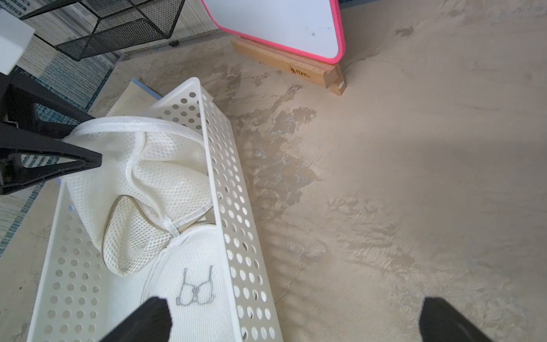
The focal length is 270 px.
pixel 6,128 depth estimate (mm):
233
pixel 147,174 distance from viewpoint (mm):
327
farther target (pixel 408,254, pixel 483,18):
pixel 483,18
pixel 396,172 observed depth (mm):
267
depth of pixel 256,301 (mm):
246
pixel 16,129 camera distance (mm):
241
